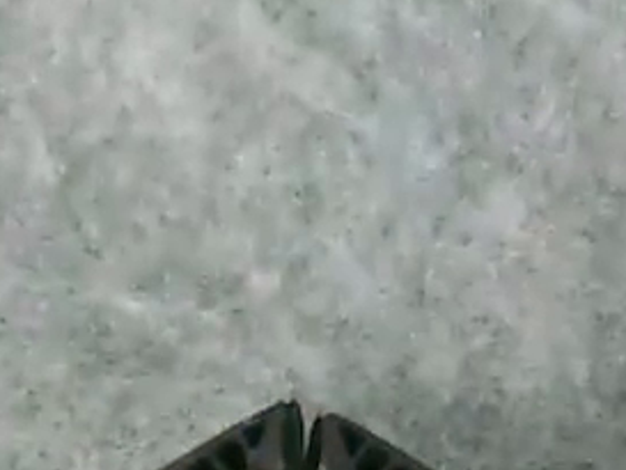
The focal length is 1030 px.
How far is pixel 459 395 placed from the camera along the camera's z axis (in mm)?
133

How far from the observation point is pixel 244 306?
13.3 centimetres

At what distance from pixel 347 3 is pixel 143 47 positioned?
0.089ft

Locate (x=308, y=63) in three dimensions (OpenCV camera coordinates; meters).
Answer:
(-0.001, -0.023, 0.137)

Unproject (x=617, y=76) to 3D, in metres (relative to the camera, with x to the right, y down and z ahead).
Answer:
(0.041, -0.021, 0.138)

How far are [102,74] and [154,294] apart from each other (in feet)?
0.10

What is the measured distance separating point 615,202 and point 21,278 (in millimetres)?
78

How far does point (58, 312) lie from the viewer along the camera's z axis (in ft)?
0.44

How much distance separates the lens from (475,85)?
137mm

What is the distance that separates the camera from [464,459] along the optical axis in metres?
0.13

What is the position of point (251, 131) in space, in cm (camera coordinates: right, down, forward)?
(-0.8, -1.3, 13.6)

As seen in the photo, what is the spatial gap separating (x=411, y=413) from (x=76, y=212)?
50 millimetres

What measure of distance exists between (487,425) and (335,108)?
0.05 meters

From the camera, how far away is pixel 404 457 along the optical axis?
11.3 centimetres

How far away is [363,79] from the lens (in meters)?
0.14

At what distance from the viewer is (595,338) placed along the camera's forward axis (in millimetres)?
134

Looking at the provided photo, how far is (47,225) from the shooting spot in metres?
0.13

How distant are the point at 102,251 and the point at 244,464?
1.37 inches
